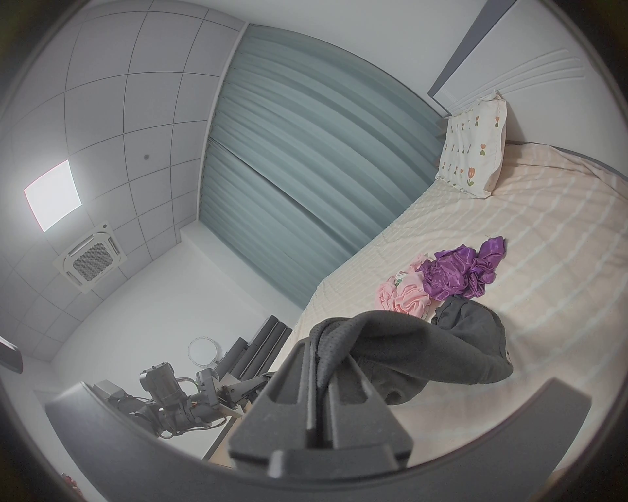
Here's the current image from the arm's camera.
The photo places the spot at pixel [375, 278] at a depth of 0.92 metres.
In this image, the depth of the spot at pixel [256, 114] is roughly 1.52 metres.
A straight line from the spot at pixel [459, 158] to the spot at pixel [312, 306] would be 1.58 metres long.
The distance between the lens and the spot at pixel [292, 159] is 1.68 metres.
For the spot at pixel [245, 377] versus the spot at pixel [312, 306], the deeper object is the spot at pixel [245, 377].
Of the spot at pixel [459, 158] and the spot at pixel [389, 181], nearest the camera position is the spot at pixel [459, 158].
